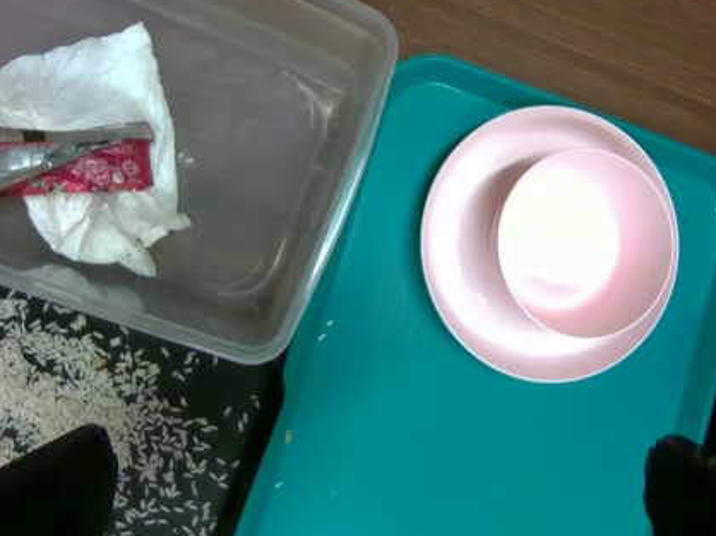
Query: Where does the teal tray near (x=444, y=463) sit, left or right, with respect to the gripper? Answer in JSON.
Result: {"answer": "right"}
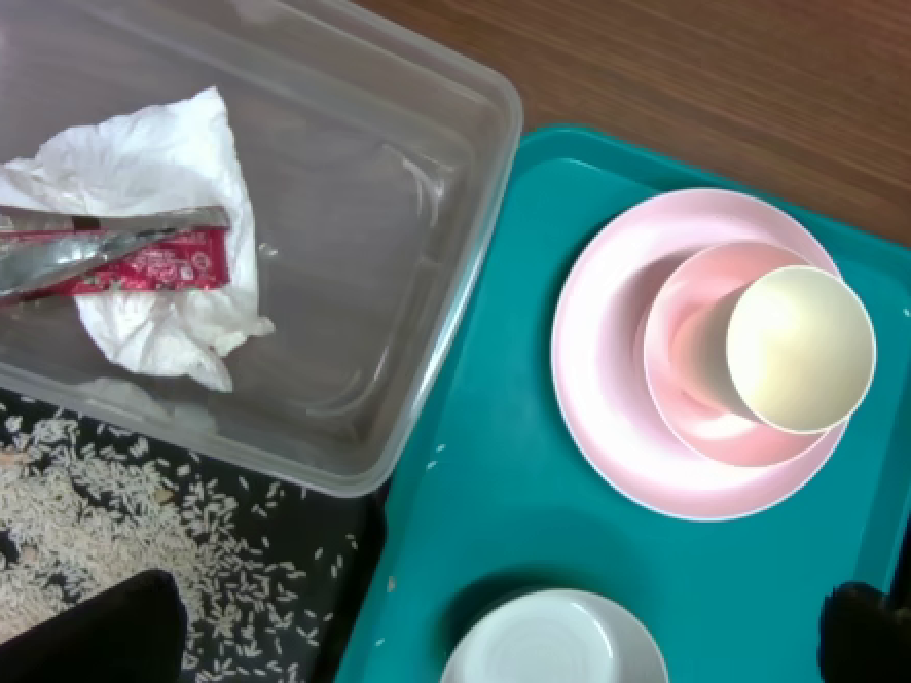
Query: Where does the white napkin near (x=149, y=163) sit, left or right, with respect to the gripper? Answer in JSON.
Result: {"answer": "left"}
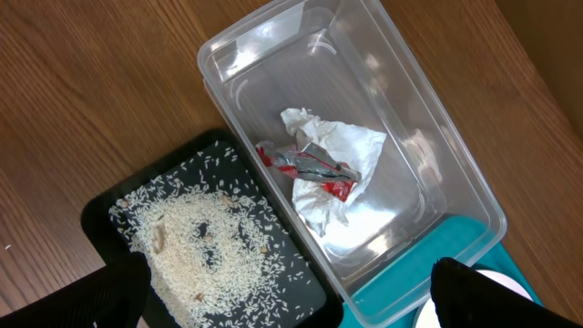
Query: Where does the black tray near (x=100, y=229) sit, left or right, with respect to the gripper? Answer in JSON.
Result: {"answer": "left"}
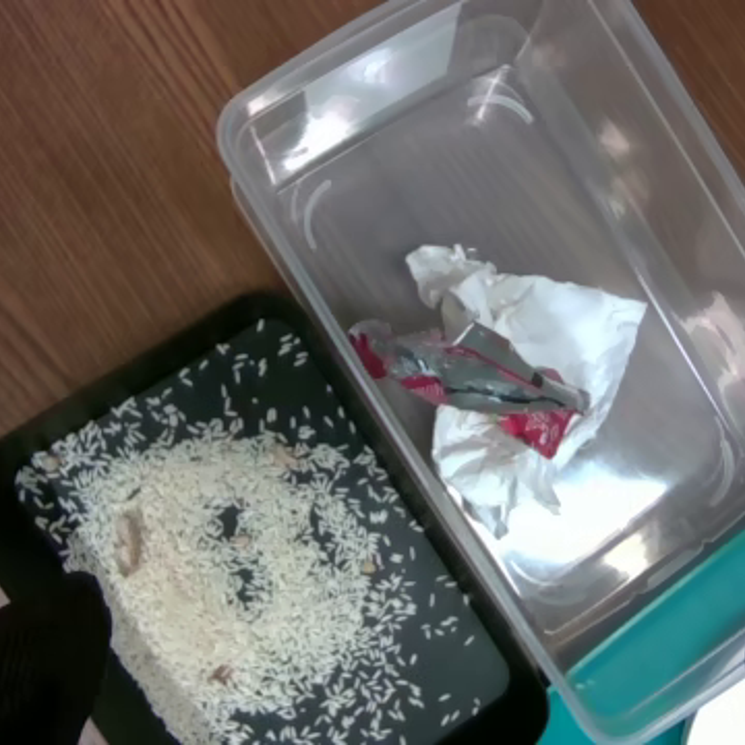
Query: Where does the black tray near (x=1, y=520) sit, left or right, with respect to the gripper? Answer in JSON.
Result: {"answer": "left"}
